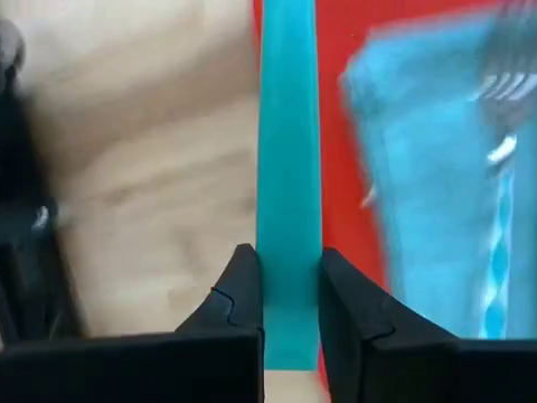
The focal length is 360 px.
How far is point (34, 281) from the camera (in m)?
0.28
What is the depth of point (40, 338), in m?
0.28
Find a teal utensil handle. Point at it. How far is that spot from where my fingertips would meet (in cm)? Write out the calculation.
Where the fingertips would meet: at (299, 268), depth ≈ 11.0 cm
Teal utensil handle: at (290, 152), depth ≈ 9.6 cm
Ahead = object depth - fingertip depth = 9.6 - 11.0 = -1.4 cm
Right of the fingertips ≈ -0.4 cm
Down from the fingertips ≈ -3.3 cm
Total distance = √(ahead² + right² + down²) = √((-1.4)² + (-0.4)² + (-3.3)²) = 3.6 cm
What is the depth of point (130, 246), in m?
0.28
